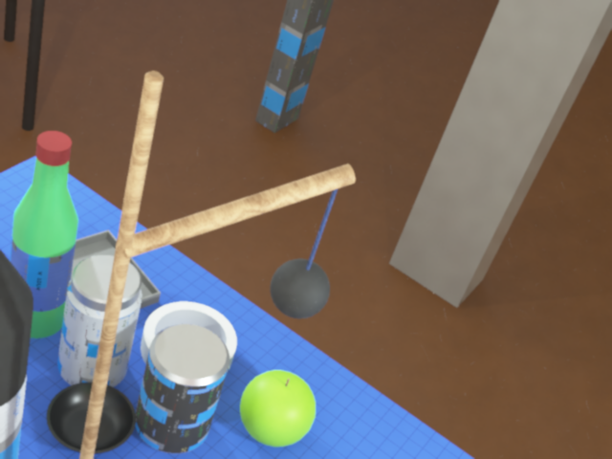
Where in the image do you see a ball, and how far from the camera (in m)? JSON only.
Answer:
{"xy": [299, 289], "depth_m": 0.705}

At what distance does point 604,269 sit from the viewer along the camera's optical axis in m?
2.45

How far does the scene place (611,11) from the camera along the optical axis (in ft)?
5.78

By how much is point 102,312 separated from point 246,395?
0.16 metres

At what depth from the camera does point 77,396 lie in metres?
0.94

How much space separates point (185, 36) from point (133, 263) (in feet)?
5.86

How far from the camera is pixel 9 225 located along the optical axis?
1.11m

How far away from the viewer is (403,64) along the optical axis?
116.97 inches

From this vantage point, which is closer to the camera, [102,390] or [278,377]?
[102,390]

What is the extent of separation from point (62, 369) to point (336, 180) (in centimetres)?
43.4

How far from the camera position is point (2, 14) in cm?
262.4

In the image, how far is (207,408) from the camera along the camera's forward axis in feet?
2.96

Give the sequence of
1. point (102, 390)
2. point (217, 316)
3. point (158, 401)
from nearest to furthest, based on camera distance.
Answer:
point (102, 390) → point (158, 401) → point (217, 316)

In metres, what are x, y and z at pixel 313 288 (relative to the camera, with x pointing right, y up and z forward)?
(0.005, -0.043, 0.707)

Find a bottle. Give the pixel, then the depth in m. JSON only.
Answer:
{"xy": [47, 233], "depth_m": 0.908}

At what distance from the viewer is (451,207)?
2079 mm

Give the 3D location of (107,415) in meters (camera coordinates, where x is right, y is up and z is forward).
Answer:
(-0.192, -0.180, 0.943)

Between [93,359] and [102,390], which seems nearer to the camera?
[102,390]

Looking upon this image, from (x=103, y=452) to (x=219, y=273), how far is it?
47.21 inches
